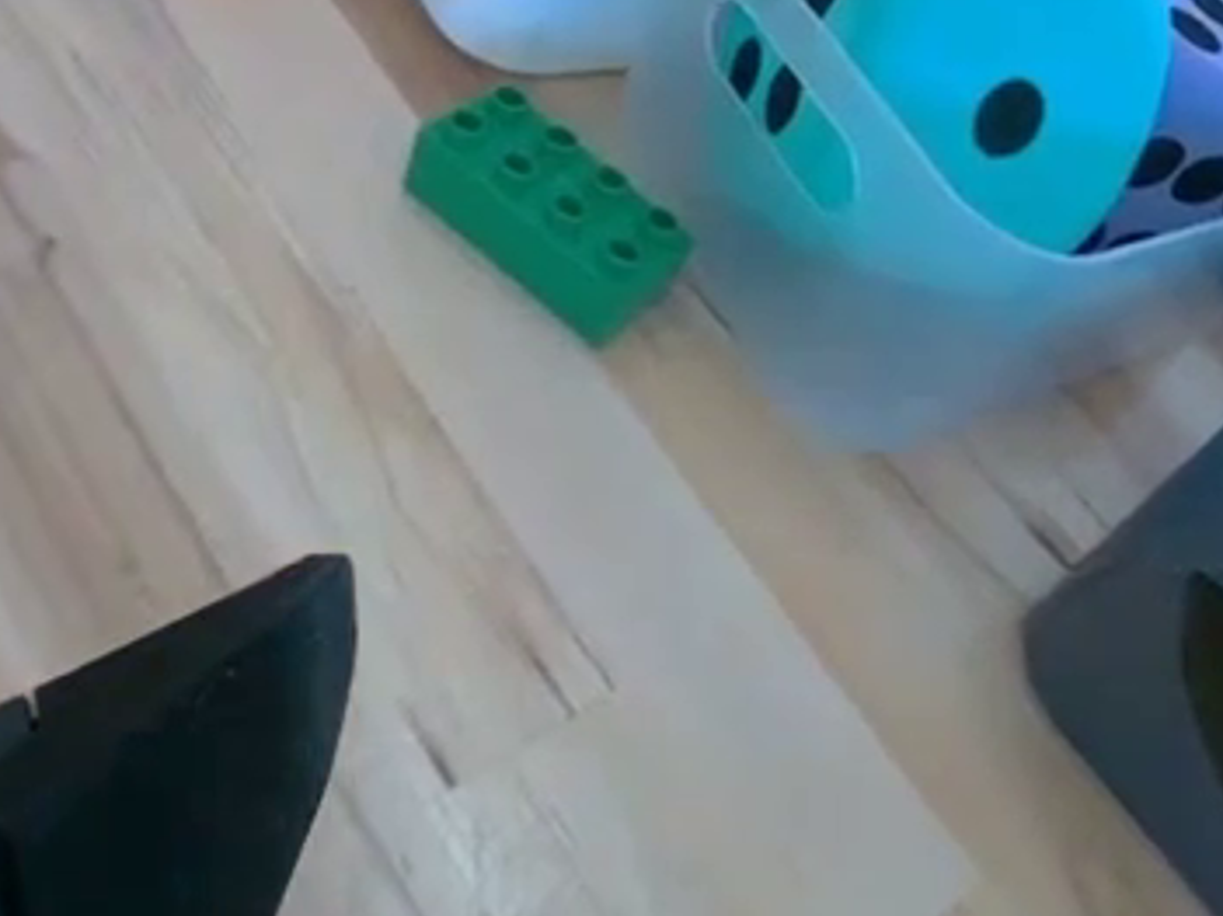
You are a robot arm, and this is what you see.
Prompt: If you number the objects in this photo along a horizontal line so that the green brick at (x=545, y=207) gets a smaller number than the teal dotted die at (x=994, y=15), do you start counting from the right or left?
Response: left

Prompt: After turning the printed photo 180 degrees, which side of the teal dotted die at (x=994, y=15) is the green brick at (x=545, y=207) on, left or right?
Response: right

